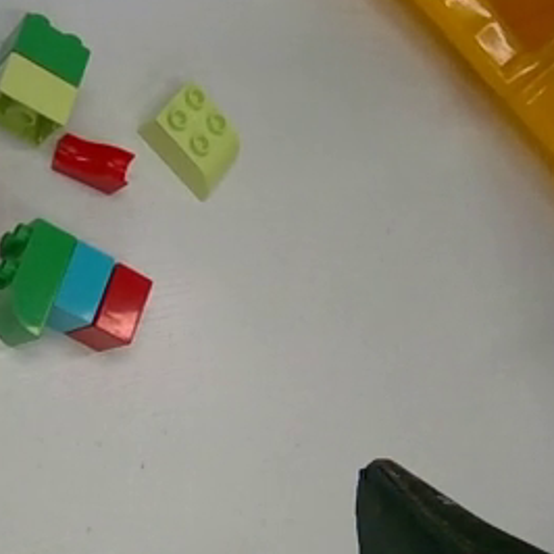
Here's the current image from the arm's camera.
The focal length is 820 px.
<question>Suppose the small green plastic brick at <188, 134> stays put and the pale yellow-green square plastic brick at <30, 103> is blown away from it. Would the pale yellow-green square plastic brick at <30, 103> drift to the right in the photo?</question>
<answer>no</answer>
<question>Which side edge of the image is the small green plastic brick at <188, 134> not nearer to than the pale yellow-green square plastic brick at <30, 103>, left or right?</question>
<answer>left</answer>
